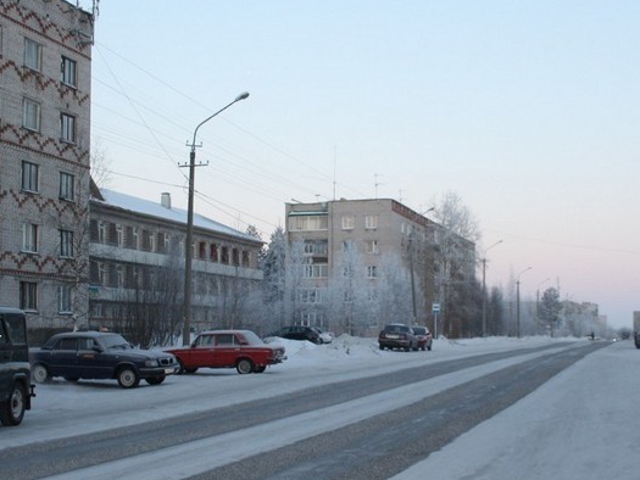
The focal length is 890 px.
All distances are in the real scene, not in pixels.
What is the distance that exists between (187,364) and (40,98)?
18.6 m

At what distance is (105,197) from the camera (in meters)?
68.8

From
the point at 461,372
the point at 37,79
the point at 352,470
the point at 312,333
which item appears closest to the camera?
the point at 352,470

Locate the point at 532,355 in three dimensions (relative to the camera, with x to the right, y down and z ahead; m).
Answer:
(12.27, 6.66, 50.78)

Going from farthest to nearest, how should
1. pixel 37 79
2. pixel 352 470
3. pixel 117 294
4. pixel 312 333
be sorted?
1. pixel 312 333
2. pixel 117 294
3. pixel 37 79
4. pixel 352 470

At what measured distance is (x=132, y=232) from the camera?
224ft

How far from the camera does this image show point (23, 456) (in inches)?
485

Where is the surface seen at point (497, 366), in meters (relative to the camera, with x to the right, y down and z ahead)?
(7.43, 5.27, 36.69)

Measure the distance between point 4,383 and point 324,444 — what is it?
20.2ft

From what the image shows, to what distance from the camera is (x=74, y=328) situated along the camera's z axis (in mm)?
45061

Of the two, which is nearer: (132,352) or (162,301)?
(132,352)

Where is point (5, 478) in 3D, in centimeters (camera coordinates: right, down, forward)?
(-364, 277, 1043)

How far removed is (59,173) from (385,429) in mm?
35075

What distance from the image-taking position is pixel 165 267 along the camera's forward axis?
49.9 metres

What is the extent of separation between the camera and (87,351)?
87.5 feet

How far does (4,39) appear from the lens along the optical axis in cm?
4236

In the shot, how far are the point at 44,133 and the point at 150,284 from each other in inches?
362

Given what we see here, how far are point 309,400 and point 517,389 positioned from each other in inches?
250

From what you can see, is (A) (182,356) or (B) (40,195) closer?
(A) (182,356)

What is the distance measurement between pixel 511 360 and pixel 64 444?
32.7 meters

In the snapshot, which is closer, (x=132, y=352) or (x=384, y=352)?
(x=132, y=352)

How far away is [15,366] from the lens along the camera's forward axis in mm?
16093

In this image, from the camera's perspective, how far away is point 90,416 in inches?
728
